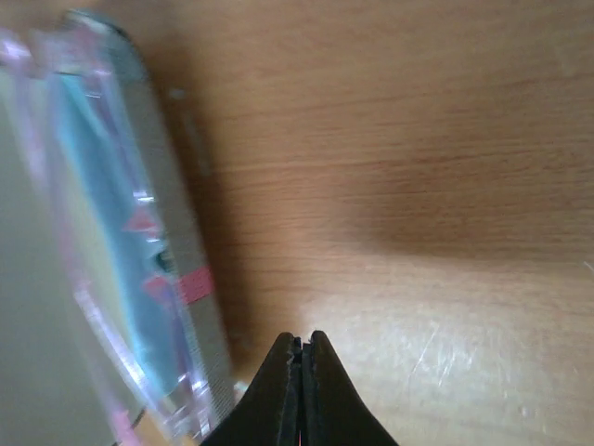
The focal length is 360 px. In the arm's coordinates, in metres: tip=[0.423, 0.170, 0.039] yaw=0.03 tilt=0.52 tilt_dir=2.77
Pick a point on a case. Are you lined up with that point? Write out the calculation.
Case: pixel (190, 279)
Going straight down, the gripper lands at: (346, 293)
Offset right in the picture ~ -0.043 m
Offset up in the picture ~ 0.008 m
Picture right, in the arm's axes = (cos(yaw), sin(yaw)) = (cos(0.03), sin(0.03)) = (1.000, 0.030)
Picture up, in the arm's axes = (-sin(yaw), cos(yaw)) = (-0.030, 1.000)
Move = offset right * picture right + offset up * picture up = -0.043 * (1.000, 0.030) + 0.008 * (-0.030, 1.000) = (-0.043, 0.007) m
New position = tip + move = (0.423, 0.170) + (-0.043, 0.007) = (0.380, 0.177) m
Length of the move = sqrt((-0.043)**2 + 0.007**2) = 0.044 m
Lined up (within 0.02 m)? 0.044 >= 0.02, so no
